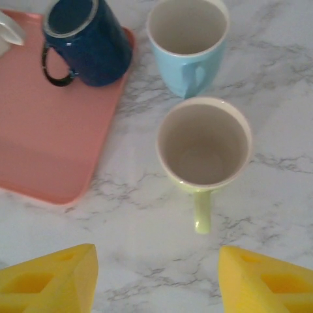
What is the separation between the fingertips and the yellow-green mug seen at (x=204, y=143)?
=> 23 cm, roughly.
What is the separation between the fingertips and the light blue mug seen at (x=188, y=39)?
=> 27 cm, roughly.
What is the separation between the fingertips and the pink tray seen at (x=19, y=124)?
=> 34 cm, roughly.
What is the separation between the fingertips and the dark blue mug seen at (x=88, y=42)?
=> 26 cm, roughly.
